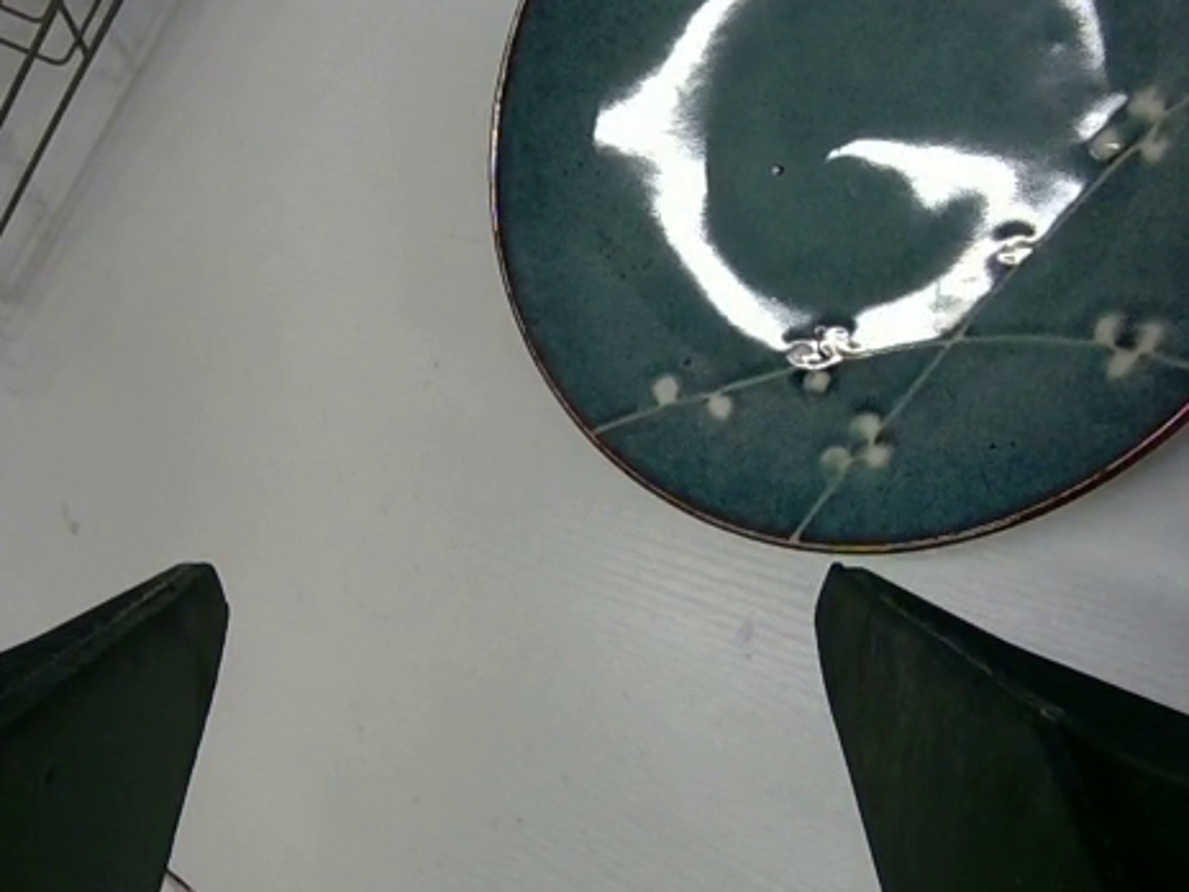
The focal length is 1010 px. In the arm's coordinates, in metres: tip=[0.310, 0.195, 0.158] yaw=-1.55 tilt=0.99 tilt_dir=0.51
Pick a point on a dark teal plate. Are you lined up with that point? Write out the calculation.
Dark teal plate: at (918, 147)
Spot straight below the gripper: (827, 512)
Gap right in the picture ≈ 0.019 m
Gap up in the picture ≈ 0.092 m
Picture right, in the arm's axes = (cos(yaw), sin(yaw)) = (cos(-1.55), sin(-1.55)) = (0.021, -1.000)
Picture up, in the arm's axes = (-sin(yaw), cos(yaw)) = (1.000, 0.021)
Move = gap right × picture right + gap up × picture up = 0.019 × (0.021, -1.000) + 0.092 × (1.000, 0.021) = (0.092, -0.017) m
New position = tip + move = (0.310, 0.195) + (0.092, -0.017) = (0.402, 0.178) m
Length of the move = √(0.092² + (-0.017)²) = 0.094 m
Lined up (within 0.02 m)? 0.094 ≥ 0.02, so no
